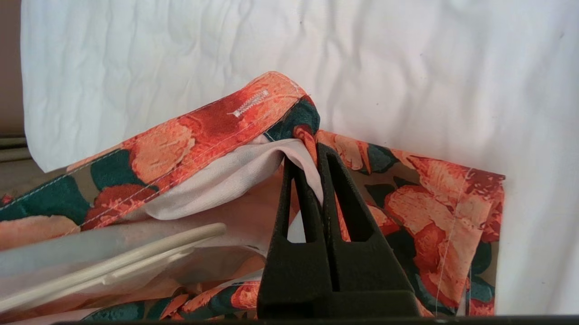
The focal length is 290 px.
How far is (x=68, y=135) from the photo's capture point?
21.58 inches

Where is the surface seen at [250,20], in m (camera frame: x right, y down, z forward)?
(-0.038, -0.137, 0.278)

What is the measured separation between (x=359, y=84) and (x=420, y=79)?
0.047 m

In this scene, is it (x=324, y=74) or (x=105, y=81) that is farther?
(x=105, y=81)

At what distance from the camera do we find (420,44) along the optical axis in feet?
0.649

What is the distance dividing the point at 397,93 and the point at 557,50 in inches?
3.52

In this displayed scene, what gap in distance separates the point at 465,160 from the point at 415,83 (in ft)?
0.205

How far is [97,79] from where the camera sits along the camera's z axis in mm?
468

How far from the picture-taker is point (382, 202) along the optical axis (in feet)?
0.780

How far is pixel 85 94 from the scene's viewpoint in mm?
496

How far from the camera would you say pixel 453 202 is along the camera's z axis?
20.1cm

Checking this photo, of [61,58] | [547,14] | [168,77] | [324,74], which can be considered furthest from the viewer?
[61,58]

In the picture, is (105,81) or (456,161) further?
(105,81)

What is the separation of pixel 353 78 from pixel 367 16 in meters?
0.046

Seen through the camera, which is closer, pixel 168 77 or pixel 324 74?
pixel 324 74

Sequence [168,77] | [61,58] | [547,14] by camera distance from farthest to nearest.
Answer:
[61,58] → [168,77] → [547,14]

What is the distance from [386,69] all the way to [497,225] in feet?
0.426

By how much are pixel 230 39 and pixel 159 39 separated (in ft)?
0.420

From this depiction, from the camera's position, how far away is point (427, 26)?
0.632 feet

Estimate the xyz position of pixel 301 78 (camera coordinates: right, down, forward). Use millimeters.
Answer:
(11, -77, 263)

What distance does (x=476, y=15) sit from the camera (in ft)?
0.599

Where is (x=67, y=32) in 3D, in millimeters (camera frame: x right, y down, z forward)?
(-391, -231, 507)

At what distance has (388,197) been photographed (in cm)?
23.3
